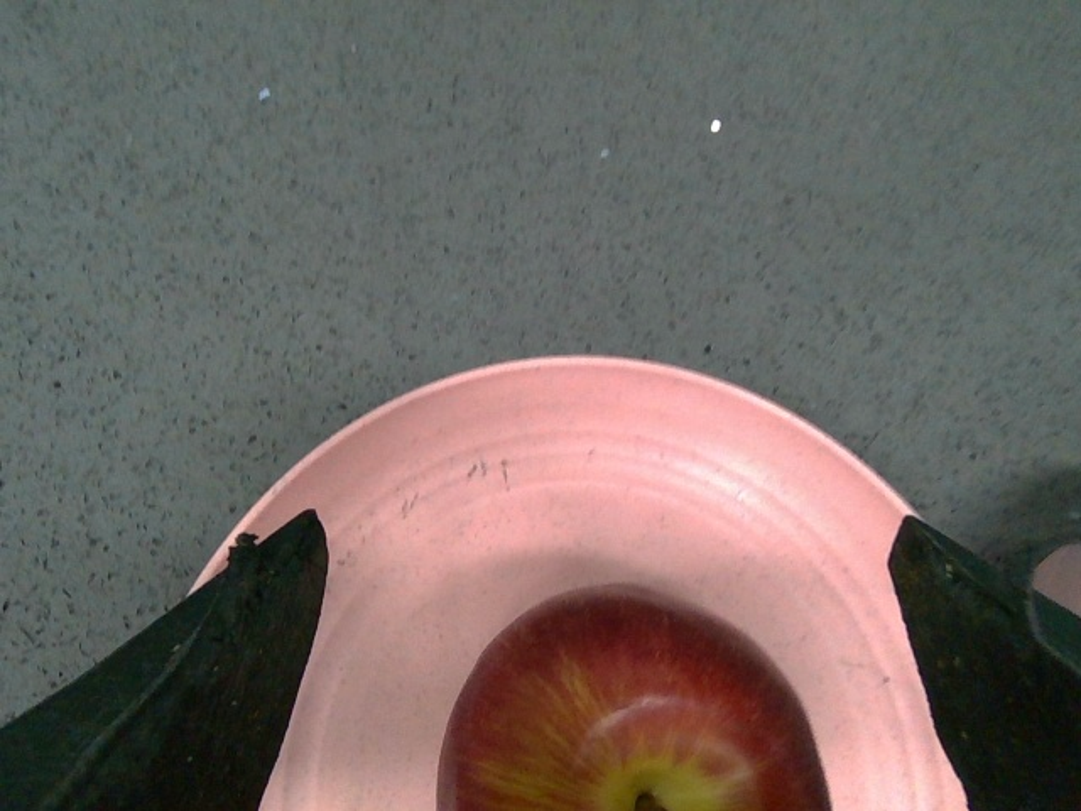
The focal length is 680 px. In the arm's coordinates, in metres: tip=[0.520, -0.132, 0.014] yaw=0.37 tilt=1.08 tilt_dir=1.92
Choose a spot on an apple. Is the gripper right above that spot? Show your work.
Apple: pixel (617, 700)
Spot straight below the gripper: (580, 603)
Error right in the image ≈ 0.005 m
Error up in the image ≈ -0.018 m
Image right, in the arm's axes = (cos(yaw), sin(yaw)) = (cos(0.37), sin(0.37)) = (0.932, 0.362)
Image up, in the arm's axes = (-sin(yaw), cos(yaw)) = (-0.362, 0.932)
Move = error right * image right + error up * image up = 0.005 * (0.932, 0.362) + (-0.018) * (-0.362, 0.932) = (0.011, -0.015) m
New position = tip + move = (0.520, -0.132) + (0.011, -0.015) = (0.531, -0.147) m
Distance to move = sqrt(0.011^2 + (-0.015)^2) = 0.019 m
Lined up (within 0.02 m)? 0.019 < 0.02, so yes
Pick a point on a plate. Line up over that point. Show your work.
Plate: pixel (509, 485)
Spot straight below the gripper: (580, 603)
Error right in the image ≈ -0.015 m
Error up in the image ≈ 0.051 m
Image right, in the arm's axes = (cos(yaw), sin(yaw)) = (cos(0.37), sin(0.37)) = (0.932, 0.362)
Image up, in the arm's axes = (-sin(yaw), cos(yaw)) = (-0.362, 0.932)
Move = error right * image right + error up * image up = -0.015 * (0.932, 0.362) + 0.051 * (-0.362, 0.932) = (-0.032, 0.042) m
New position = tip + move = (0.520, -0.132) + (-0.032, 0.042) = (0.488, -0.090) m
Distance to move = sqrt((-0.032)^2 + 0.042^2) = 0.053 m
Lined up to begin with (within 0.02 m)? 0.053 >= 0.02, so no
